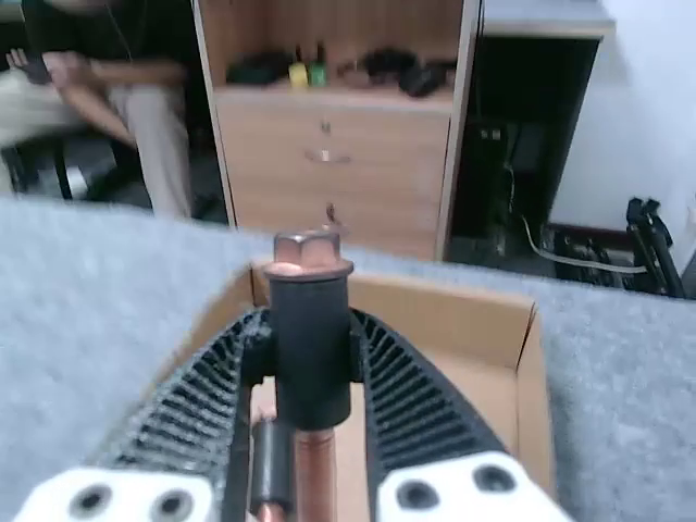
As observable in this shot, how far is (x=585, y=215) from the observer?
139.4 centimetres

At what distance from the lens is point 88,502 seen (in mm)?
71

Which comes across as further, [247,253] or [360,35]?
[360,35]

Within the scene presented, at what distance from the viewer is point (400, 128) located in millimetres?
1057

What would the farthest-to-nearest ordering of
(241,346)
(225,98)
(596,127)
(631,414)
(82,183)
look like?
1. (82,183)
2. (596,127)
3. (225,98)
4. (631,414)
5. (241,346)

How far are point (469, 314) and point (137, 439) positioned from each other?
200mm

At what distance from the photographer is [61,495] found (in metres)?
0.069

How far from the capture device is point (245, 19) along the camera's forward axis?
1.181 meters

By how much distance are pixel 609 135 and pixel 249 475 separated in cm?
141.0

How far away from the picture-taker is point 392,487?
7.5 cm

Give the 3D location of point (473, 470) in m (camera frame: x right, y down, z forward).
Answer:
(0.020, 0.034, 0.078)

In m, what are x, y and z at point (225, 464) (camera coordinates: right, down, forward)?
(-0.019, 0.035, 0.081)

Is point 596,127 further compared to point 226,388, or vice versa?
point 596,127

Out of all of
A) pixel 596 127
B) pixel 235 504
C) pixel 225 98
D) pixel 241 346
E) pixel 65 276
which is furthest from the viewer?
pixel 596 127

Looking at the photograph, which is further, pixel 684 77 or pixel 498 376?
pixel 684 77

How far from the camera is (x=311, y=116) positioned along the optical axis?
1.091 metres

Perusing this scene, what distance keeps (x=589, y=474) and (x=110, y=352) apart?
258 mm

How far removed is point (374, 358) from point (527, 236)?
56.10 inches

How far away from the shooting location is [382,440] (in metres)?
0.088

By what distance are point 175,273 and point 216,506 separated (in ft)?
0.979

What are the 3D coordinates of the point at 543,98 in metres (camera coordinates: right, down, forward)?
(0.509, -0.392, 1.263)

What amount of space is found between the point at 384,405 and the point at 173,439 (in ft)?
0.127

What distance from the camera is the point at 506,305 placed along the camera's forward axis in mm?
252
